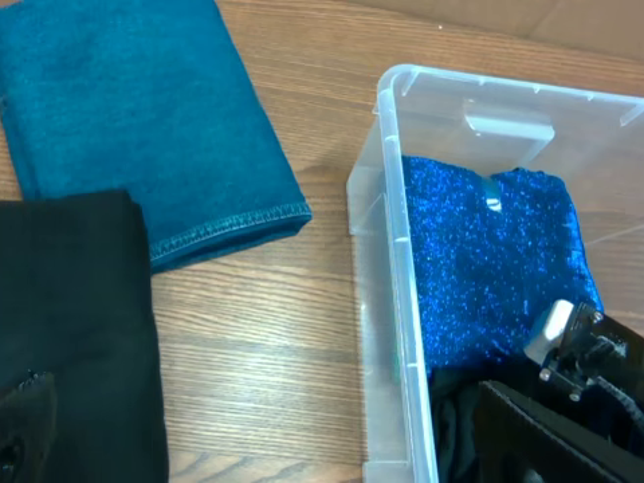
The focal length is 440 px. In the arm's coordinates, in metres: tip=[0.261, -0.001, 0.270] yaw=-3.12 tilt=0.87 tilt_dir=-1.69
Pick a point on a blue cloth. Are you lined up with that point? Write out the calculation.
Blue cloth: pixel (130, 109)
Spot straight below the gripper: (202, 417)
Offset right in the picture ≈ -0.082 m
Offset up in the picture ≈ 0.251 m
Picture right, in the arm's axes = (cos(yaw), sin(yaw)) = (cos(-3.12), sin(-3.12)) = (-1.000, -0.022)
Picture up, in the arm's axes = (-sin(yaw), cos(yaw)) = (0.022, -1.000)
Move = offset right × picture right + offset up × picture up = -0.082 × (-1.000, -0.022) + 0.251 × (0.022, -1.000) = (0.088, -0.249) m
New position = tip + move = (0.261, -0.001) + (0.088, -0.249) = (0.349, -0.250) m
Length of the move = √(0.088² + (-0.249)²) = 0.264 m
Lined up (within 0.02 m)? 0.264 ≥ 0.02, so no
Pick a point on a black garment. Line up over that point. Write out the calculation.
Black garment: pixel (47, 310)
Spot straight below the gripper: (202, 417)
Offset right in the picture ≈ -0.113 m
Offset up in the picture ≈ 0.065 m
Picture right, in the arm's axes = (cos(yaw), sin(yaw)) = (cos(-3.12), sin(-3.12)) = (-1.000, -0.022)
Picture up, in the arm's axes = (-sin(yaw), cos(yaw)) = (0.022, -1.000)
Move = offset right × picture right + offset up × picture up = -0.113 × (-1.000, -0.022) + 0.065 × (0.022, -1.000) = (0.114, -0.063) m
New position = tip + move = (0.261, -0.001) + (0.114, -0.063) = (0.375, -0.064) m
Length of the move = √(0.114² + (-0.063)²) = 0.130 m
Lined up already (within 0.02 m)? 0.130 ≥ 0.02, so no
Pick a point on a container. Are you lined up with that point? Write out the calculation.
Container: pixel (491, 125)
Spot straight below the gripper: (202, 417)
Offset right in the picture ≈ 0.234 m
Offset up in the picture ≈ 0.242 m
Picture right, in the arm's axes = (cos(yaw), sin(yaw)) = (cos(-3.12), sin(-3.12)) = (-1.000, -0.022)
Picture up, in the arm's axes = (-sin(yaw), cos(yaw)) = (0.022, -1.000)
Move = offset right × picture right + offset up × picture up = 0.234 × (-1.000, -0.022) + 0.242 × (0.022, -1.000) = (-0.229, -0.247) m
New position = tip + move = (0.261, -0.001) + (-0.229, -0.247) = (0.032, -0.248) m
Length of the move = √((-0.229)² + (-0.247)²) = 0.337 m
Lined up (within 0.02 m)? 0.337 ≥ 0.02, so no
